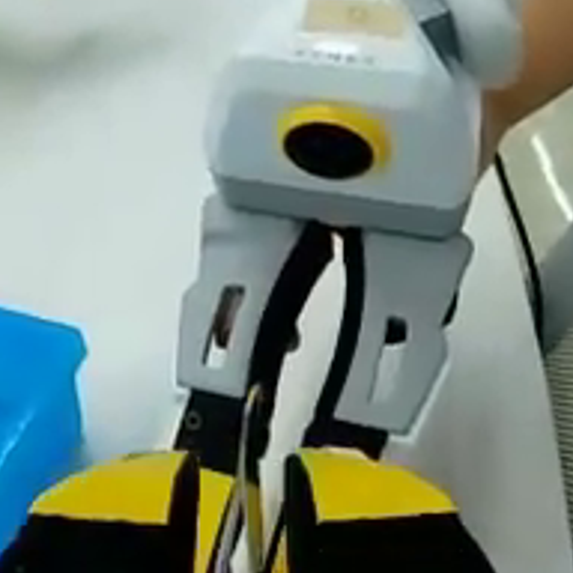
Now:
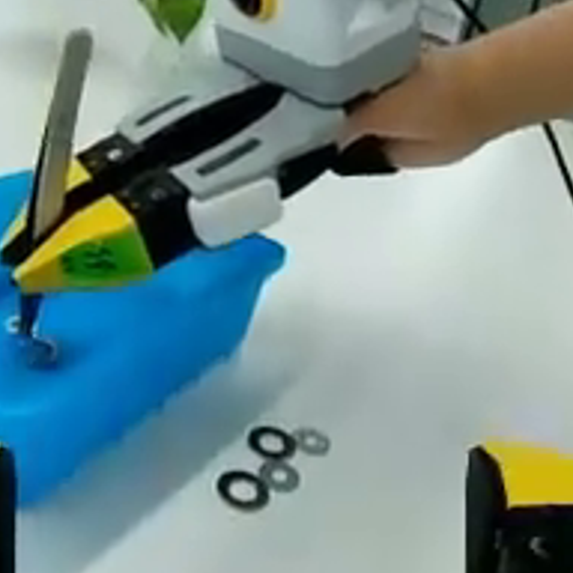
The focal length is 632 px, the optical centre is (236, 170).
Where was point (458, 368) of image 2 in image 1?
hidden
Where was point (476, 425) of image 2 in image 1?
hidden
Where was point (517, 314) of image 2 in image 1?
hidden
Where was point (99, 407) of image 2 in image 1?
out of view
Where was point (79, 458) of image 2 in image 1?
out of view
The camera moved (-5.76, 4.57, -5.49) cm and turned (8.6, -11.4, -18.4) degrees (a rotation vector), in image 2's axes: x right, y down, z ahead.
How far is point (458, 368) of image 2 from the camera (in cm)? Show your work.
Same point in image 1: hidden, so can't triangulate
Depth ≈ 32.0 cm
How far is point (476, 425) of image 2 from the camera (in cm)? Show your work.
Same point in image 1: hidden, so can't triangulate
Depth ≈ 27.2 cm
